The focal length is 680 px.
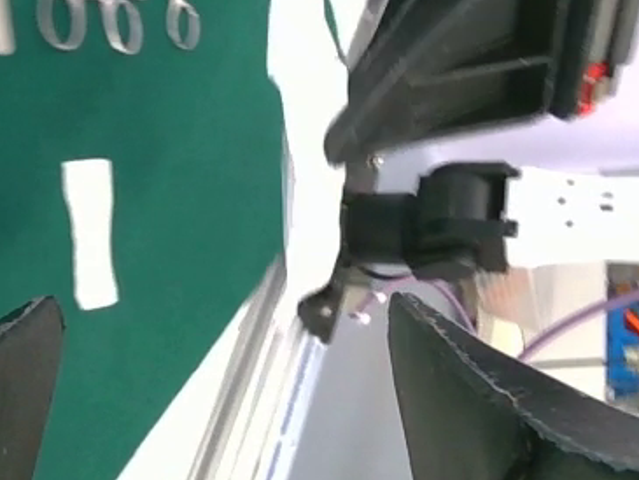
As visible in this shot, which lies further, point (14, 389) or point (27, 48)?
point (27, 48)

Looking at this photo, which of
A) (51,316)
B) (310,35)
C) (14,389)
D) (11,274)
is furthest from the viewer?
(11,274)

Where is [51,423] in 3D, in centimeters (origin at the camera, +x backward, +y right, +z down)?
(-30.3, -12.0, 8.2)

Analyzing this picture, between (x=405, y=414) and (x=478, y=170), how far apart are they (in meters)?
0.412

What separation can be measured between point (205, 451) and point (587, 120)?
0.594 m

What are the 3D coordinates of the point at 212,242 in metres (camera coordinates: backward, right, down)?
(-0.422, -0.067, 0.001)

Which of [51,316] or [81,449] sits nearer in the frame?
[51,316]

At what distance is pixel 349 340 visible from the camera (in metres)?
0.638

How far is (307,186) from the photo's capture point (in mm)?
217

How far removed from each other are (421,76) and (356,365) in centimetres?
46.8

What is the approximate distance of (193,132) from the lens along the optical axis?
0.400m

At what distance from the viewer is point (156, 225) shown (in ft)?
1.213

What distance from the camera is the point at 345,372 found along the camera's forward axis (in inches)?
24.74

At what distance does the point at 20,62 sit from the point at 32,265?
88mm

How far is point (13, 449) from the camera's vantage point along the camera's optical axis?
0.373ft

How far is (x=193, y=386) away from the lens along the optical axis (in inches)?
16.19

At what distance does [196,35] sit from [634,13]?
255mm

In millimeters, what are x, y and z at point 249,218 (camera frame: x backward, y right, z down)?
(-464, -48, -15)

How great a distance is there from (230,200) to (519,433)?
0.369 metres

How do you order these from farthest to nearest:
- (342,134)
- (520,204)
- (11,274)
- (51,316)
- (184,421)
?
(520,204)
(184,421)
(11,274)
(342,134)
(51,316)

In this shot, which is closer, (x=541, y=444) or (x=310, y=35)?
(x=541, y=444)

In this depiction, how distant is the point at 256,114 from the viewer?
0.469 metres

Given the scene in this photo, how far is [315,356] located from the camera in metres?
0.569
